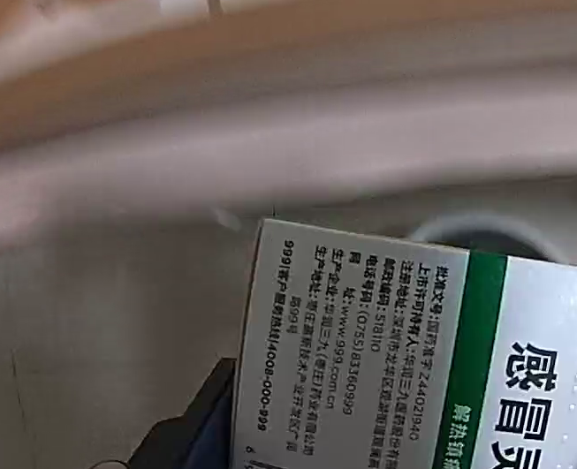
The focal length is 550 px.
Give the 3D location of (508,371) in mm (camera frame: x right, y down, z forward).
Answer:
(38, 25, 88)

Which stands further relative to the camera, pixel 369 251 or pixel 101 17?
pixel 101 17

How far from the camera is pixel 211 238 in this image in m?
0.940

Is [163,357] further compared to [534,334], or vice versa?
[163,357]

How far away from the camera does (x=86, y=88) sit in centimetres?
19.6

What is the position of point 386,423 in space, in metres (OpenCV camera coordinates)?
(0.017, 0.034, 0.092)

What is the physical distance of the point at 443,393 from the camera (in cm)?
9.0

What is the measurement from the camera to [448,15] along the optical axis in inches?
6.72

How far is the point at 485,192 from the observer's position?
856 millimetres

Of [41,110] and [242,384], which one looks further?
[41,110]

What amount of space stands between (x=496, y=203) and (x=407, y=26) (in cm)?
73.8

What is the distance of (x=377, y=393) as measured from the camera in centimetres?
9.3

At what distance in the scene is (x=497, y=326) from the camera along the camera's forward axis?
89mm

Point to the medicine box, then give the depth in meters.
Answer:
[432,415], 0.090 meters

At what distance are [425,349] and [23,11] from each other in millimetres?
205

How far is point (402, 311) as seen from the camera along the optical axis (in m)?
0.093

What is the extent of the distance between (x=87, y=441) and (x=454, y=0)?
98.9 centimetres

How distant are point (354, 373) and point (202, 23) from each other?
0.459ft
